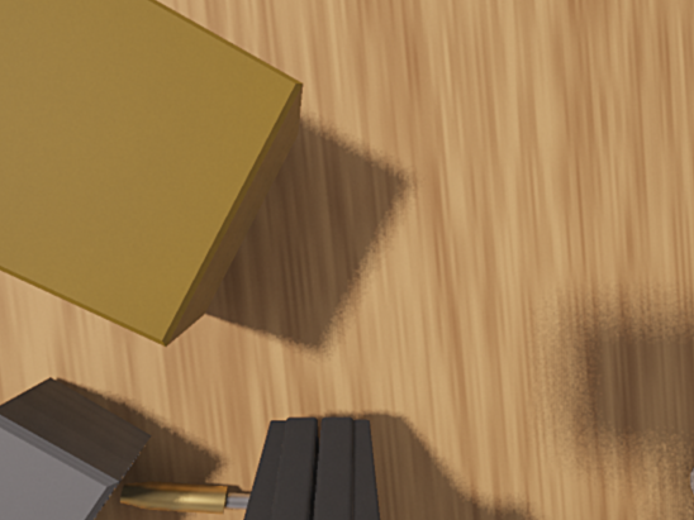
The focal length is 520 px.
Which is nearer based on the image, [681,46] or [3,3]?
[3,3]

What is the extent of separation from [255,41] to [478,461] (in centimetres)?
13.7

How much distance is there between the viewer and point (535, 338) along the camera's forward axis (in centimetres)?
15.4

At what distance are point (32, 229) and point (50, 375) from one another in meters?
0.063

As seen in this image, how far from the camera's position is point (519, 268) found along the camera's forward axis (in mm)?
152

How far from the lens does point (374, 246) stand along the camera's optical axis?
14.7cm

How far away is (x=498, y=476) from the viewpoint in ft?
0.504

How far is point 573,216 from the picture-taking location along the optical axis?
15.4 cm

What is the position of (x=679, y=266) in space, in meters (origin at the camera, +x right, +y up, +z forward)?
(0.104, -0.002, 0.158)

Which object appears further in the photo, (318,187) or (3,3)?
(318,187)

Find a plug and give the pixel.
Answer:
[182,497]

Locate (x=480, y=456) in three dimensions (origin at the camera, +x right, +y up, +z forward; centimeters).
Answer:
(4.0, -5.9, 15.3)

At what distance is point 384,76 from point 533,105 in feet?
0.148

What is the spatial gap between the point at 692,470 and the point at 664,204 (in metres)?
0.086

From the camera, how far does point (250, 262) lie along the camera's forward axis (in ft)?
0.470

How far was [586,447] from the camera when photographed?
15.7 centimetres

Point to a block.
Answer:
(38, 478)

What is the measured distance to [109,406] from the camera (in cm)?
14.0
